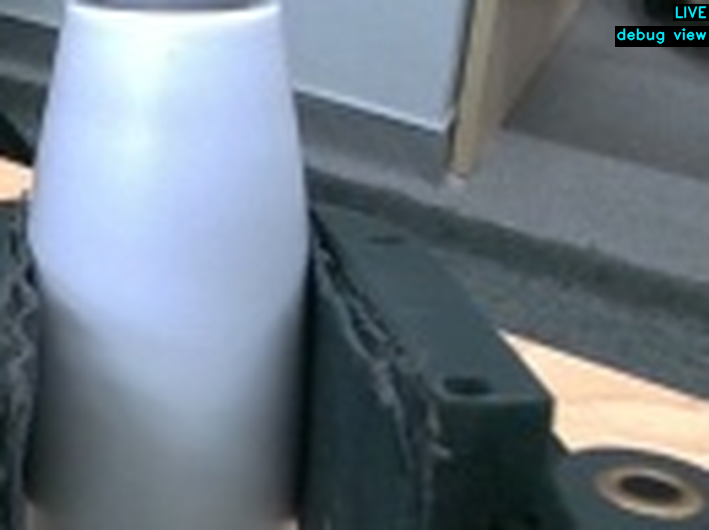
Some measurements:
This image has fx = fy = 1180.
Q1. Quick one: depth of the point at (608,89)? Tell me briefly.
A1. About 67.8 in from the camera.

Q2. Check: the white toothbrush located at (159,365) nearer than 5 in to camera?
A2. yes

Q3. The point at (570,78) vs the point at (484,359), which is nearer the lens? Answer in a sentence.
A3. That would be the point at (484,359).

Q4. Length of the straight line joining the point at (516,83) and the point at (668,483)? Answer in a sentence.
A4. That's roughly 62.7 in.

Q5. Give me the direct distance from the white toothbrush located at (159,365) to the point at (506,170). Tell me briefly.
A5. Looks like 58.5 in.

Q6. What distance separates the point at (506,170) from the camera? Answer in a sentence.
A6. That's 61.2 in.

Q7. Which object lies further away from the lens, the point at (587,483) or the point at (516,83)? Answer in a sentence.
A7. The point at (516,83) is deeper.

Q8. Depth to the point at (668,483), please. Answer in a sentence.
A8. That's 3.0 in.

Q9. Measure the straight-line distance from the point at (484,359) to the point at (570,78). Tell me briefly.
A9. ~66.8 in

